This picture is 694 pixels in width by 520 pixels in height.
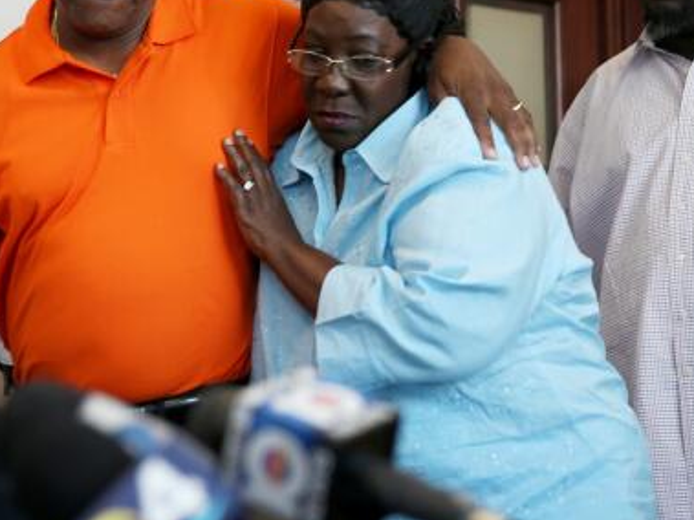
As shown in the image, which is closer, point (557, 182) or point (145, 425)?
point (145, 425)

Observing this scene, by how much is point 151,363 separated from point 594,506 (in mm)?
573

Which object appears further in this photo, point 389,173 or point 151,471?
point 389,173

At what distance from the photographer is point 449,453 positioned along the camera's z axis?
84.3 inches

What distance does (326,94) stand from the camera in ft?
7.44

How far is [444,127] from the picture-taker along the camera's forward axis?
2192 millimetres

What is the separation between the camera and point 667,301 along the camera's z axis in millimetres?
3085

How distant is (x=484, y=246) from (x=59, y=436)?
1220 millimetres

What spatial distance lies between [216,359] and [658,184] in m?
1.13

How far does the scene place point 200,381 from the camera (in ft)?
7.49

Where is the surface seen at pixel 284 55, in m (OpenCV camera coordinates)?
(-0.09, -0.28, 2.48)

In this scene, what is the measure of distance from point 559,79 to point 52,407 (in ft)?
12.1

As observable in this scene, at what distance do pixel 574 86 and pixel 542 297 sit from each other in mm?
2398

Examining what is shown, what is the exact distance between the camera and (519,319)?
216 cm

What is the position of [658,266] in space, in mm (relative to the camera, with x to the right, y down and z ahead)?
(531, 10, 3090)

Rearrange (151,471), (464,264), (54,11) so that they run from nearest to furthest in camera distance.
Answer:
(151,471) → (464,264) → (54,11)

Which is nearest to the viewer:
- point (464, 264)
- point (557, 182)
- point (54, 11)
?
point (464, 264)

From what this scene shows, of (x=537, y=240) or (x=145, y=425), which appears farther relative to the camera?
(x=537, y=240)

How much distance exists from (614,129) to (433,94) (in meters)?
1.00

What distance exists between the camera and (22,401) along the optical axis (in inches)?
40.4

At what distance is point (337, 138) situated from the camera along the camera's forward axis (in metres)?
2.28

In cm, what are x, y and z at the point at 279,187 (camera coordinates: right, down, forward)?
(-9, -10, 239)

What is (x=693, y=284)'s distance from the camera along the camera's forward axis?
121 inches
